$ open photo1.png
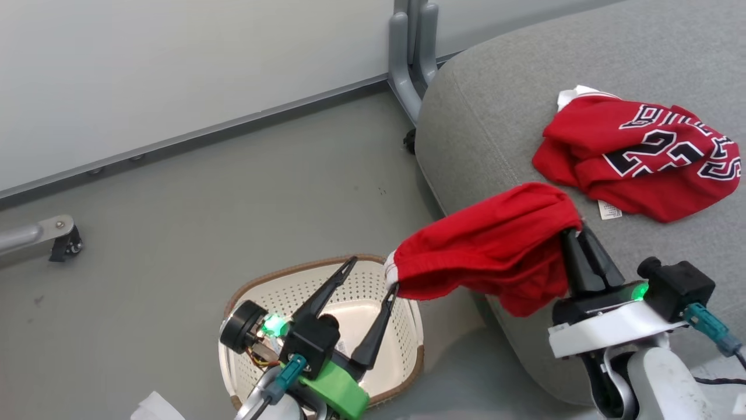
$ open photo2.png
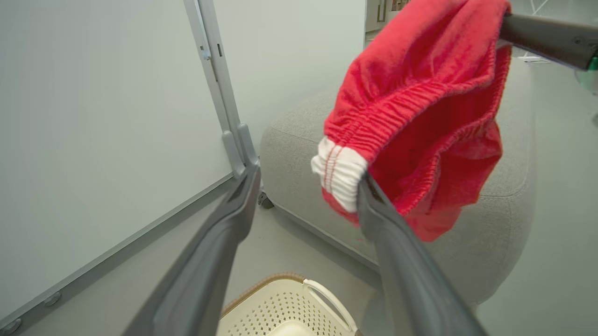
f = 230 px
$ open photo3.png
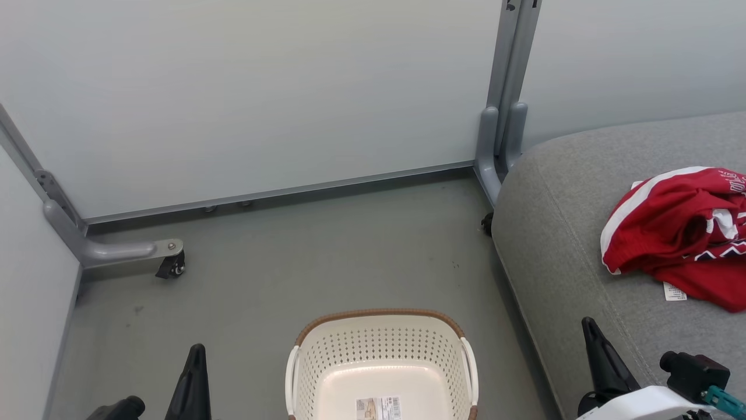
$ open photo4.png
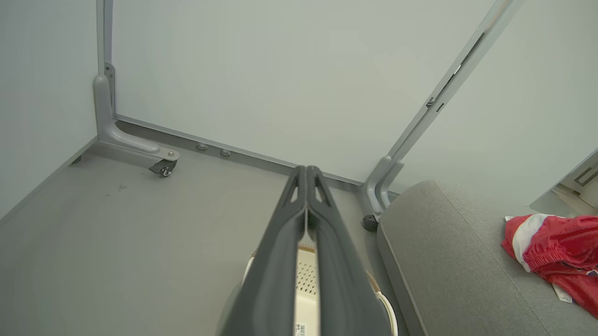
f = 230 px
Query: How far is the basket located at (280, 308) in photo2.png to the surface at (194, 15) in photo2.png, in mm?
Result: 731
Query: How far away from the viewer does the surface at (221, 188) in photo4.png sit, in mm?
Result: 743
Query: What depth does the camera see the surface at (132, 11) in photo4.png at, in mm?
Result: 546
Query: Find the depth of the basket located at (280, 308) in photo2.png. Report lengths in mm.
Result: 444
